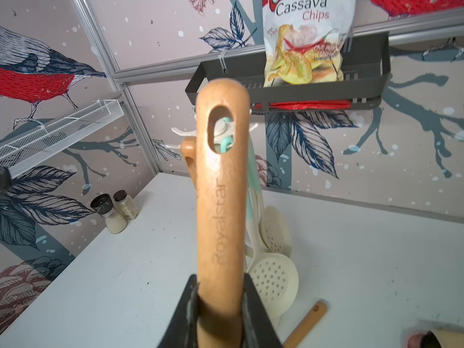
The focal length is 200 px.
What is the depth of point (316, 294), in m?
0.43
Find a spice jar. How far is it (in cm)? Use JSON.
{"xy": [102, 204], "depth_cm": 63.3}
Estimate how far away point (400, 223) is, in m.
0.51
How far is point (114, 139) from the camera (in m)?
0.79
